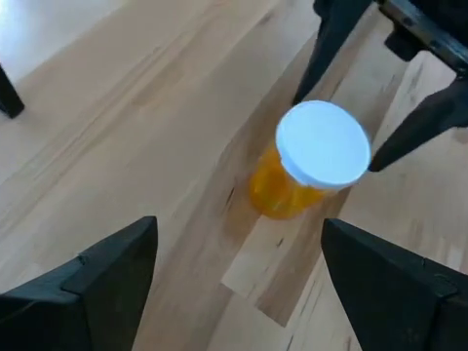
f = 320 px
How much more forward travel do the fingers need to be level with the bottle in millimetres? Digits only.
Answer:
37
Left/right offset of the bottle with respect to the end effector in millimetres? Digits only. Positive means right.
Answer:
32
Determine the vertical component, in the gripper camera image, of the bottle's offset from the gripper's pointing line. In millimetres, please. Digits only. Count down as positive.
Answer:
-15
